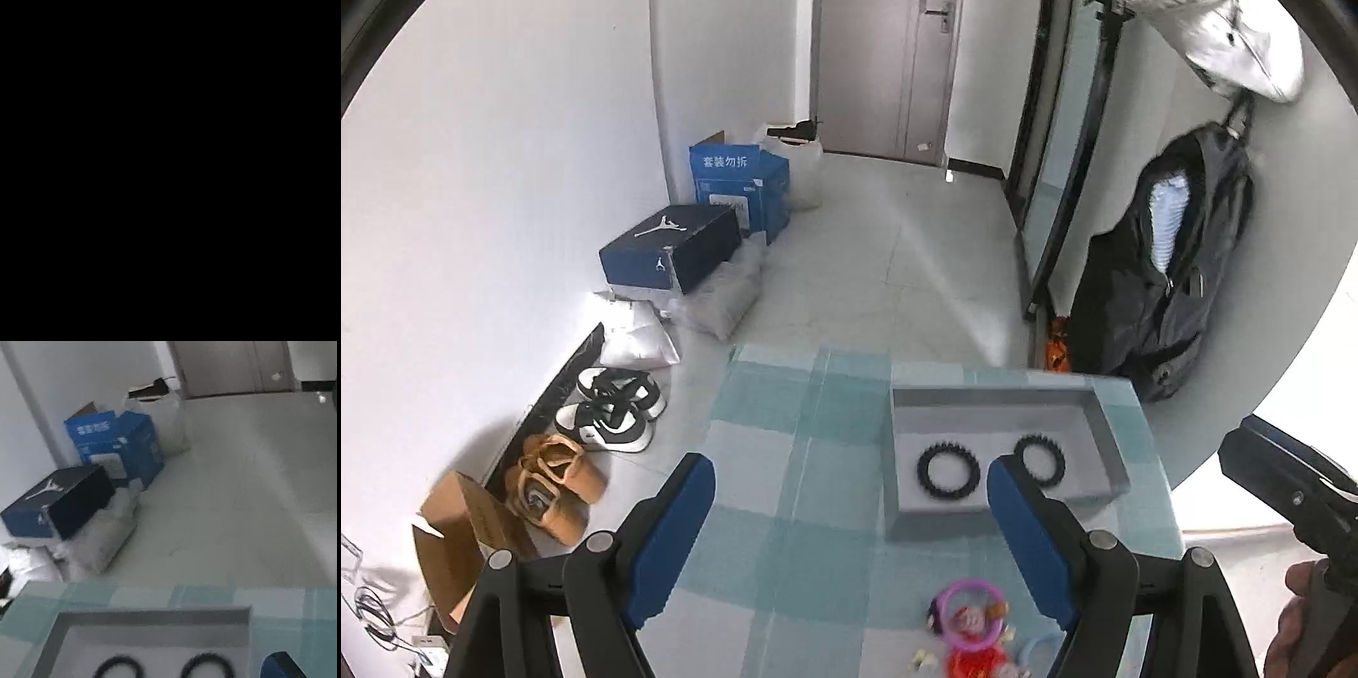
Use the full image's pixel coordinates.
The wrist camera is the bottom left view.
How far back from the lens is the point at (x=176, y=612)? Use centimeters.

Somewhere near 27.5 cm.

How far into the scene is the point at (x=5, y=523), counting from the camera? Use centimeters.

It's 112.5 cm away.

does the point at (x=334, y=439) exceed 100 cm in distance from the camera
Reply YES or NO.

YES

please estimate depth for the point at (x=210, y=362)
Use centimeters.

That's 231.5 cm.

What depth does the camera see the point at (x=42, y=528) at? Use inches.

Roughly 40.9 in from the viewpoint.

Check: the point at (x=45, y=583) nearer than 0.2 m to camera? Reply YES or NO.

NO

